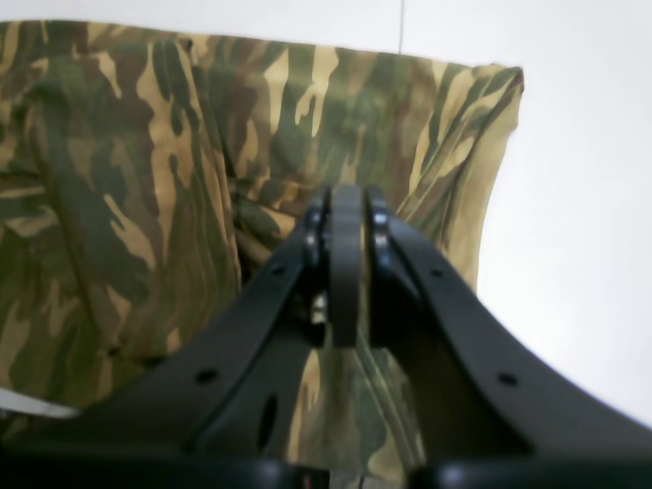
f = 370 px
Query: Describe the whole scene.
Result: A camouflage cloth in green, brown and tan lies partly folded and rumpled on a white surface. A dark, blurry gripper reaches in from the bottom of the view, over the cloth.
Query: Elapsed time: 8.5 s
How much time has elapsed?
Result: 8.5 s
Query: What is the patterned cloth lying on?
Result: A white surface
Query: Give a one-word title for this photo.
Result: Fabric
Query: Calculate the distance from pixel column 394, row 236 to the point seen at column 123, row 204. Answer in m. Just the number.
Result: 0.167
